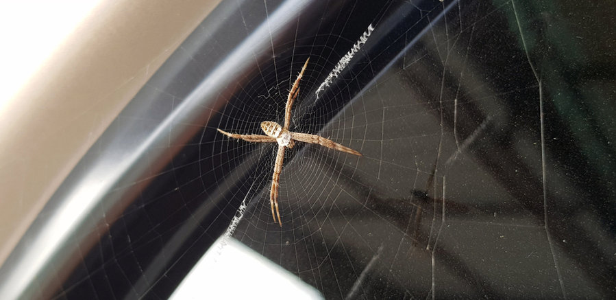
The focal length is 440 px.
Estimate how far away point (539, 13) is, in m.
0.094
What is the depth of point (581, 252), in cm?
8.9
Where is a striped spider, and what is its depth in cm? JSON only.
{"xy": [286, 141], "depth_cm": 13.0}
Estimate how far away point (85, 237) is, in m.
0.087
